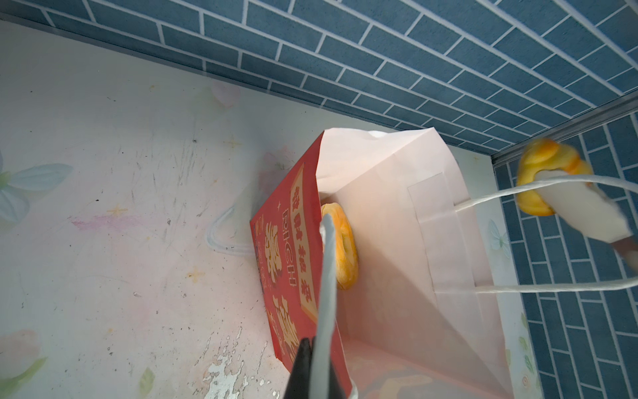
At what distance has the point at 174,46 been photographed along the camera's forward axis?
378 millimetres

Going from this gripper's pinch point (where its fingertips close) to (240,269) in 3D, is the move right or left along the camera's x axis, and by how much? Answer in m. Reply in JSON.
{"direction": "left", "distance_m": 0.114}

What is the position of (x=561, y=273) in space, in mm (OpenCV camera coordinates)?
(684, 141, 610)

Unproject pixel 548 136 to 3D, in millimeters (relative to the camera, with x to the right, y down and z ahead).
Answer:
(682, -217, 643)

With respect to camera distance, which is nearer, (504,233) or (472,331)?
(472,331)

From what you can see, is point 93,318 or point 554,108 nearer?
point 93,318

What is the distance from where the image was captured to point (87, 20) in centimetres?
33.9

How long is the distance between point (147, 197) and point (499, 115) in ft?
2.609

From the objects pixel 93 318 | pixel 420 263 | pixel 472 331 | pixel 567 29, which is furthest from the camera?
pixel 567 29

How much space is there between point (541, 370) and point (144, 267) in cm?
98.5

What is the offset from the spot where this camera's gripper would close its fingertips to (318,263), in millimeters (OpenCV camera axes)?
(5, -25, 42)

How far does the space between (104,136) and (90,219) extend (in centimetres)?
11.8

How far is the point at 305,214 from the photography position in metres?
0.152

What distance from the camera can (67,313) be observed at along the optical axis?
0.278 metres

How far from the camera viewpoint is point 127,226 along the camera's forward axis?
1.050 feet

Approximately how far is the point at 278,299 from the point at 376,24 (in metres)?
0.405

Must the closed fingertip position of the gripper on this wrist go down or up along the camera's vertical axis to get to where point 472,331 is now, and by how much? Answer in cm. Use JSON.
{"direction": "down", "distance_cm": 3.6}

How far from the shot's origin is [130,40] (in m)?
0.367

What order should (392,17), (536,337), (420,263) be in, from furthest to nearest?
(536,337), (392,17), (420,263)

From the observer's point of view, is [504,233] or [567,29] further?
[504,233]

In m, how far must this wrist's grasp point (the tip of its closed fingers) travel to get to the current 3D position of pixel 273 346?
0.298

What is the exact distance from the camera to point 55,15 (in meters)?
0.332

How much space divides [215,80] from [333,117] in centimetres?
24.6

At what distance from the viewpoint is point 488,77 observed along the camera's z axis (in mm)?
457

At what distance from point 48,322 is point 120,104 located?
296mm

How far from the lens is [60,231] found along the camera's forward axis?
0.959 feet

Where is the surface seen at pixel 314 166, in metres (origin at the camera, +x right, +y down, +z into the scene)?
(0.002, -0.029, 0.140)
